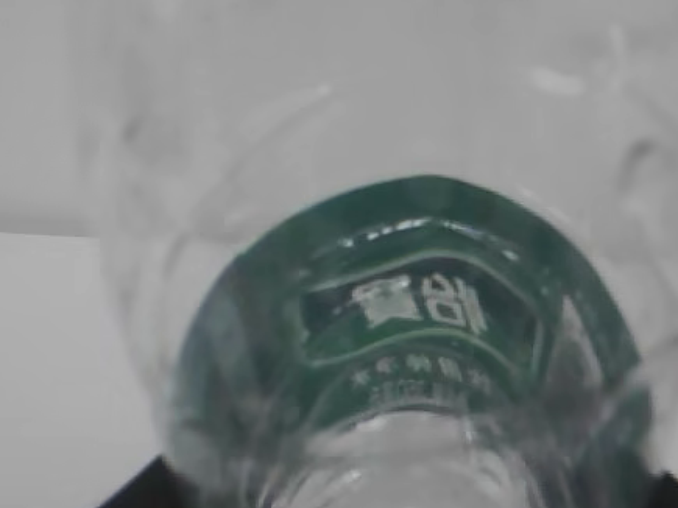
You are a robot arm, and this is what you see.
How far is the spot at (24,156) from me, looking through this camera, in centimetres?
~47.2 centimetres
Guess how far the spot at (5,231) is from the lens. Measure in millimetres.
~502 millimetres
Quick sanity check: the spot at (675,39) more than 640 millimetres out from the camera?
no
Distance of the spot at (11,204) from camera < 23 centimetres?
no
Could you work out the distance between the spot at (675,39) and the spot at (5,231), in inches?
~16.1 inches
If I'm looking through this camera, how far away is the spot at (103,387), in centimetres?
~35.8 centimetres
